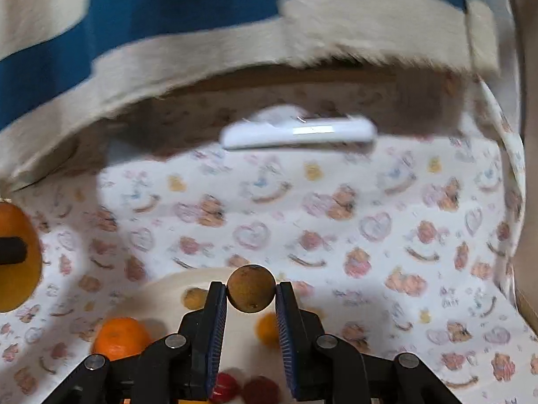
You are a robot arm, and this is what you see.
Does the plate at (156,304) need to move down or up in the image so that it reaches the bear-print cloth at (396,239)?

Up.

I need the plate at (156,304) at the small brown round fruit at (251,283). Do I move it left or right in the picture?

Right.

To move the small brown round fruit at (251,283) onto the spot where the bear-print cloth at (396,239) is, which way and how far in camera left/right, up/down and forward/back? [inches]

Right by 6.1 inches; up by 0.2 inches; forward by 5.7 inches.

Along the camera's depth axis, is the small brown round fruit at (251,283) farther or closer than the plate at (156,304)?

Closer.

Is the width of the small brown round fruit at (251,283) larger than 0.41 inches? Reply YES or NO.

YES.

